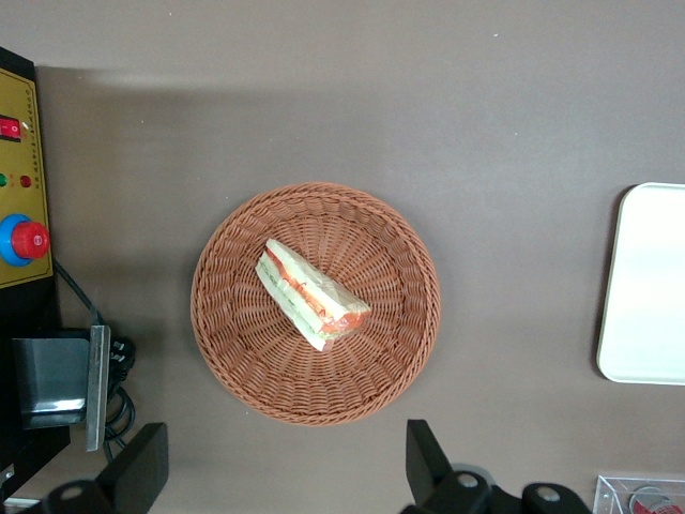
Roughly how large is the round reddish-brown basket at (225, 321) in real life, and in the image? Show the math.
True size ≈ 29.3 cm
Edges: (191, 304), (439, 304)
Size in the image = 439 − 191 = 248 px
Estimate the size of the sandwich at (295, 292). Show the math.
True size ≈ 14.0 cm
Edges: (256, 263), (349, 332)
Size in the image = √((349 − 256)² + (332 − 263)²) = 116 px
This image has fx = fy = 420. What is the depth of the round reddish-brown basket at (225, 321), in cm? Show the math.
Distance = focal length × true size ÷ size in the image = 420 × 29.3 ÷ 248 = 49.6 cm
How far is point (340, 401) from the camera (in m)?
0.516
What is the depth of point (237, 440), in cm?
55.7
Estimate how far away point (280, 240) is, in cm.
50.9
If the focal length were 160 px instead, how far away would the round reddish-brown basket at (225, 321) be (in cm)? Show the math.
Distance = focal length × true size ÷ size in the image = 160 × 29.3 ÷ 248 = 18.9 cm
